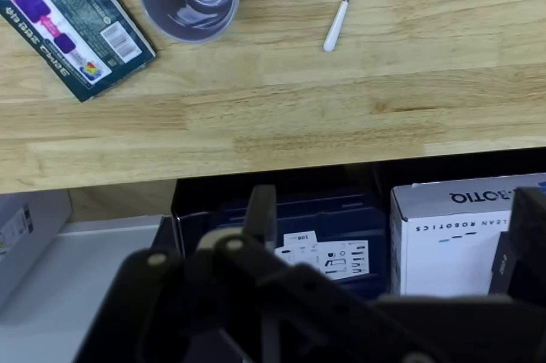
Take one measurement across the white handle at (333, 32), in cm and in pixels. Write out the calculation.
True span ≈ 6.1 cm
Edges: (327, 51), (344, 0)
Apparent span = √((344 − 327)² + (51 − 0)²) = 54 px
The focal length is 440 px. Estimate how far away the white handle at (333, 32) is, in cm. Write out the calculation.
Depth = focal length × true span ÷ apparent span = 440 × 6.1 ÷ 54 = 49.7 cm
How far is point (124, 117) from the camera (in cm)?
55.5
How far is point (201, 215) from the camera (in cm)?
94.9
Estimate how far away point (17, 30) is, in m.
0.473
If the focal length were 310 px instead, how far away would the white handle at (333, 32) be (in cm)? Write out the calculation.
Depth = focal length × true span ÷ apparent span = 310 × 6.1 ÷ 54 = 35.0 cm
